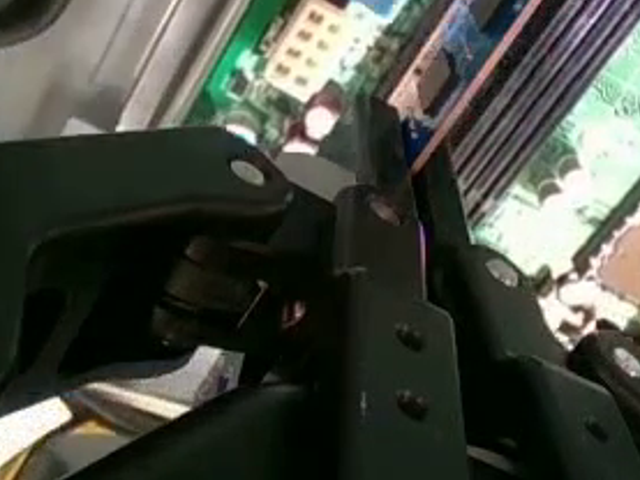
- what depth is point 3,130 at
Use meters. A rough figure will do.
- 0.22 meters
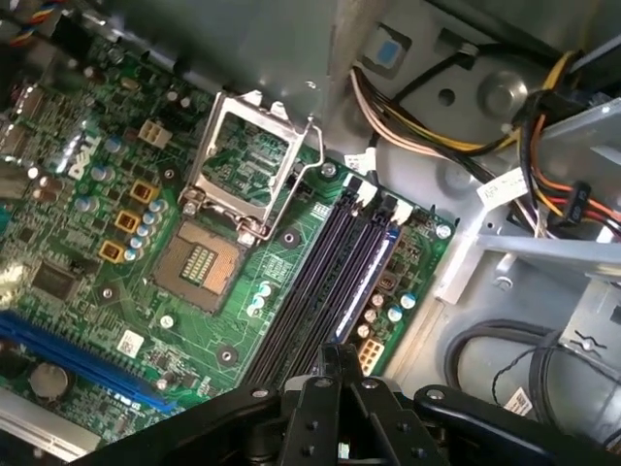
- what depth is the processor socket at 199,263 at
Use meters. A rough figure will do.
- 0.21 meters
